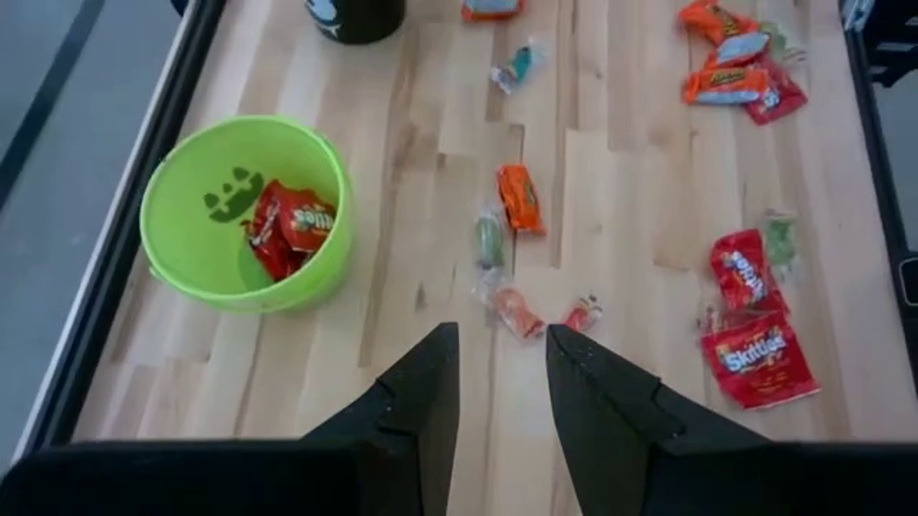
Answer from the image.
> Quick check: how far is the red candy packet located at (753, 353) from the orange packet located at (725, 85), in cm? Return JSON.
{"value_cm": 28.4}
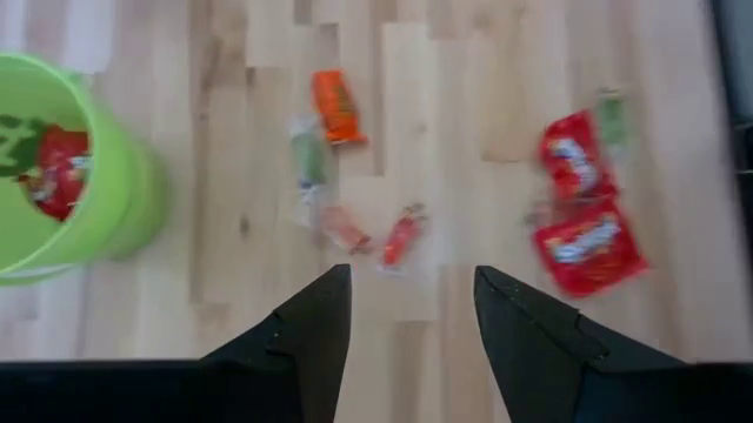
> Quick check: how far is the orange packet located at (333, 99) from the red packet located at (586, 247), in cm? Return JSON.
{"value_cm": 25.6}
